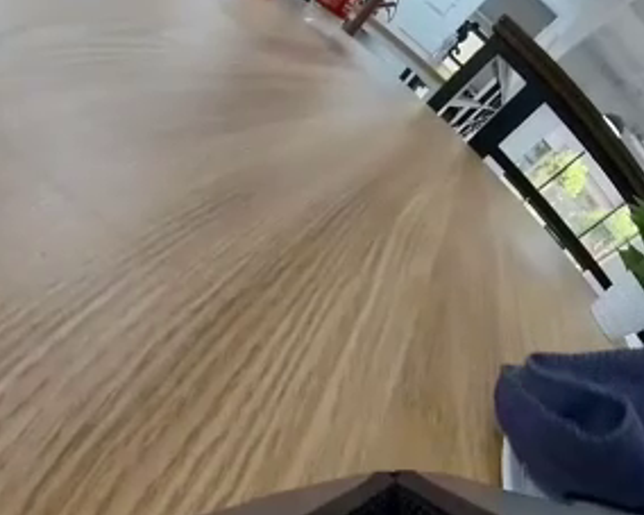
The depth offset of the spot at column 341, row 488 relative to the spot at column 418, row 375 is -2.2 inches.
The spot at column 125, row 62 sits 6.7 inches from the camera.
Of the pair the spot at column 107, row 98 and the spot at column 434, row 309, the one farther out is the spot at column 434, row 309.
